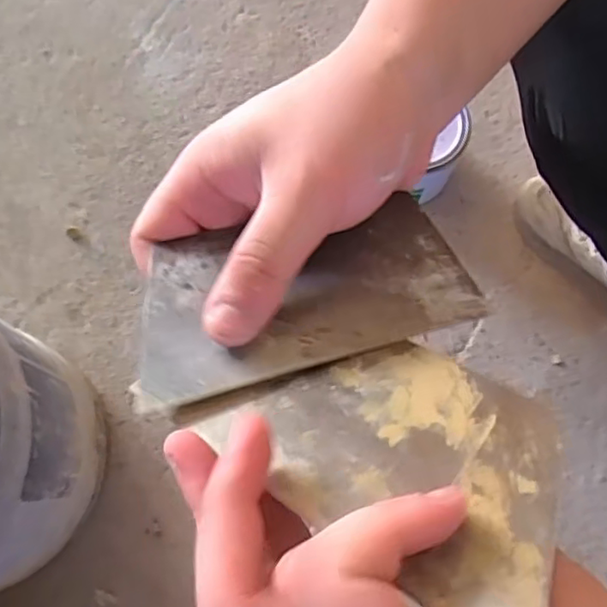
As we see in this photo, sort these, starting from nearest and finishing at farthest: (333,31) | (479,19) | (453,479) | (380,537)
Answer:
(380,537), (453,479), (479,19), (333,31)

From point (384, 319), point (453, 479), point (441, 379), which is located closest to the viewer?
point (453, 479)

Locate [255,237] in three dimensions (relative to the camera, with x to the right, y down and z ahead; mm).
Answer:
(-16, -22, 211)

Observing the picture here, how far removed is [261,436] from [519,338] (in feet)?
2.060

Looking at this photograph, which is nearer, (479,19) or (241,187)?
(241,187)

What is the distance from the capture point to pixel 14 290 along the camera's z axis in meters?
0.722

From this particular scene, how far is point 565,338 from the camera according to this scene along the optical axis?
29.29 inches

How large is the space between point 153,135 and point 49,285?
236 millimetres

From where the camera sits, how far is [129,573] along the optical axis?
64.4 centimetres

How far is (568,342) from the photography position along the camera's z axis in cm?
74.1

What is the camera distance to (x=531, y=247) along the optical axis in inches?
31.06

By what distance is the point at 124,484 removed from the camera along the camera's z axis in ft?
2.191

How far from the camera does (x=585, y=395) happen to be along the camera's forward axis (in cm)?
72.0

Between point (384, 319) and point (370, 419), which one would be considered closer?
point (370, 419)

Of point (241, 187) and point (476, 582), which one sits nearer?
point (476, 582)

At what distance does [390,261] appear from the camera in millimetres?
246

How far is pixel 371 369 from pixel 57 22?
833 mm

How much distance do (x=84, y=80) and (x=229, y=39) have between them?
0.205 metres

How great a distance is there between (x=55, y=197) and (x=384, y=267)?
25.25 inches

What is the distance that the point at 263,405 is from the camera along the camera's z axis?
20.5 cm

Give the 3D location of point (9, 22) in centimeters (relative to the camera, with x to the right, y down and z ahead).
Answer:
(-40.2, -38.3, 84.9)

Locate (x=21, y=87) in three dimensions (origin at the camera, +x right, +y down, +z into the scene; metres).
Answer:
(-0.370, -0.283, 0.817)

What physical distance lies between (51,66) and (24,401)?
22.64 inches
